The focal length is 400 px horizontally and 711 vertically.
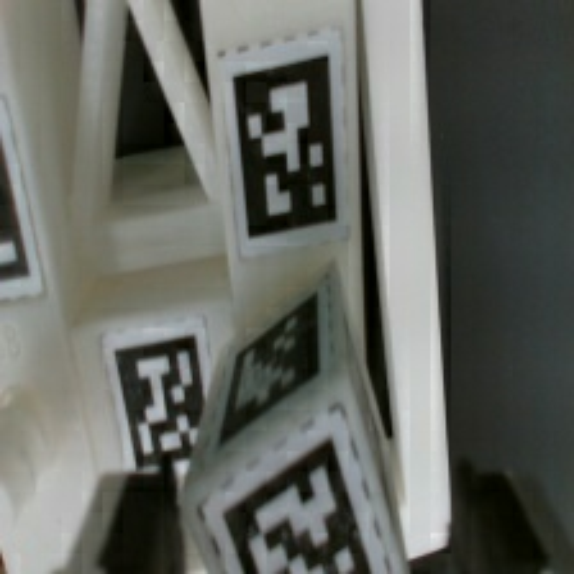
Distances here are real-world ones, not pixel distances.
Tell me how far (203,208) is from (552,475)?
0.219 metres

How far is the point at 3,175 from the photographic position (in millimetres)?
92

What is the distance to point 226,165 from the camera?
0.089 metres

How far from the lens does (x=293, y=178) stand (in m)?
0.090

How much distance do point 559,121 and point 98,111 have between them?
0.188 metres

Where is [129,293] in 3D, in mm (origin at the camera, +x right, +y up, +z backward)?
(-42, -2, -104)

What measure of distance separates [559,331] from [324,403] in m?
0.193

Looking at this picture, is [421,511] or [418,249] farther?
[421,511]

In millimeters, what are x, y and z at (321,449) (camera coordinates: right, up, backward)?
(5, -15, -66)

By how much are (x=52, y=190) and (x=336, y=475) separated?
0.079 meters

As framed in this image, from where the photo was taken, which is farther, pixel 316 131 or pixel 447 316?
pixel 447 316

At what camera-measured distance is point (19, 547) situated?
0.383 ft

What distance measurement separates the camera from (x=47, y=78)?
9.7 cm

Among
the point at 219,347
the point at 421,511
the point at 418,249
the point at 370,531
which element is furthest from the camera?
the point at 421,511

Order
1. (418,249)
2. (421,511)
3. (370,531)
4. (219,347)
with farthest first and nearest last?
(421,511)
(418,249)
(219,347)
(370,531)

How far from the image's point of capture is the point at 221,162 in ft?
0.293

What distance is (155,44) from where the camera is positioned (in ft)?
0.313

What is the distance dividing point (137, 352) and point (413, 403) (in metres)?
0.127

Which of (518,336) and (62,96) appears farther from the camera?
(518,336)

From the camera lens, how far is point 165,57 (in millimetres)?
96

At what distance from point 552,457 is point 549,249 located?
0.071 m

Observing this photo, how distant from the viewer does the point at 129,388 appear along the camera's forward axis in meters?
0.105

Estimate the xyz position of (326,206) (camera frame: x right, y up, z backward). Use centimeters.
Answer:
(0.8, 1.0, -9.1)
